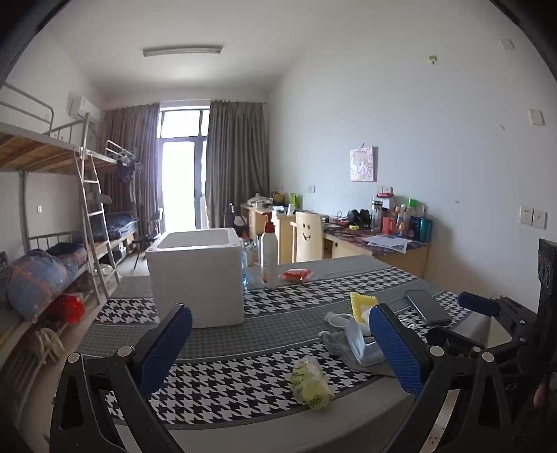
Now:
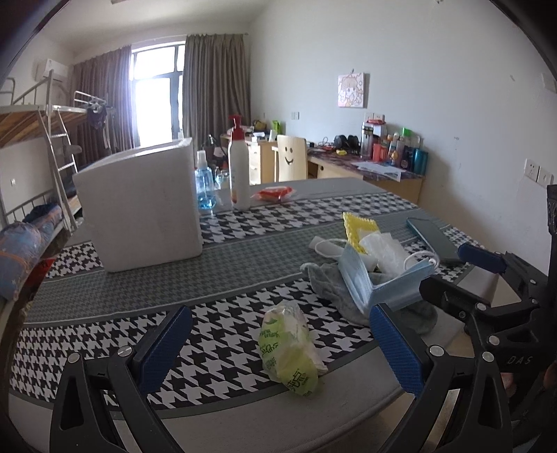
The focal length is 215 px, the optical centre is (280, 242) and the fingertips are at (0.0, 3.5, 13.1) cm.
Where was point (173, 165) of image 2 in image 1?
[228, 259]
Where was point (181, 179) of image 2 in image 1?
[233, 269]
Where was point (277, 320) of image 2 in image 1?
[302, 367]
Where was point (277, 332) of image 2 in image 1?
[303, 373]
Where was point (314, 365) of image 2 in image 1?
[327, 391]
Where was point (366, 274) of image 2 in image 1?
[361, 337]
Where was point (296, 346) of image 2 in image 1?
[316, 380]
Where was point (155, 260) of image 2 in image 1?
[207, 324]
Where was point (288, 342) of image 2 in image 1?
[310, 377]
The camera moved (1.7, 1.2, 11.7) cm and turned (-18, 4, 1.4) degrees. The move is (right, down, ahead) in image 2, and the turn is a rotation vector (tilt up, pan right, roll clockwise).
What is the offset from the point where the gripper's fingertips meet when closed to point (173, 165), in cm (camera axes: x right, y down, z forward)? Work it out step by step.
Same point in image 1: (228, 259)
Lens distortion: too large to triangulate
Depth by eye ≈ 21.7 cm
Right of the camera ≈ -12.4 cm
Down from the camera ≈ -9.0 cm
Offset = (right, down, depth) - fingertips = (-12.4, -9.0, 21.7) - (0.0, 3.5, 13.1) = (-12.4, -12.5, 8.6) cm
If I closed now, would that point be between the fingertips? no
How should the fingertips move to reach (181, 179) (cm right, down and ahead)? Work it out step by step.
Same point in image 1: (233, 269)
Lens distortion: too large to triangulate
Depth by eye ≈ 23.0 cm
Right of the camera ≈ -11.8 cm
Down from the camera ≈ -7.6 cm
Offset = (right, down, depth) - fingertips = (-11.8, -7.6, 23.0) - (0.0, 3.5, 13.1) = (-11.8, -11.1, 9.9) cm
If I closed now, would that point be between the fingertips? no
